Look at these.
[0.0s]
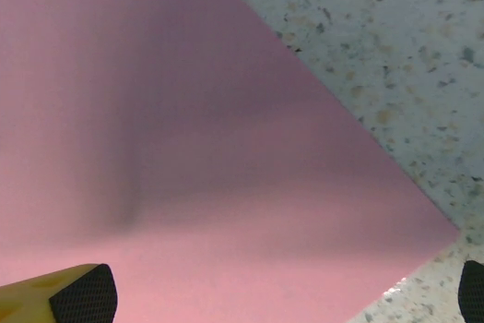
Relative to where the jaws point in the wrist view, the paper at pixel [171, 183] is 1.5 cm up.
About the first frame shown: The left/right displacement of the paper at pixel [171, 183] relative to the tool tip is 3.5 cm left.
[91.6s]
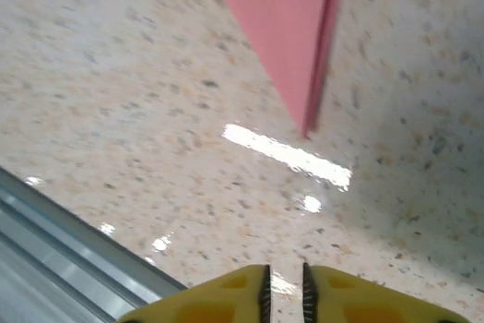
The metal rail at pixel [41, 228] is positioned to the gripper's left.
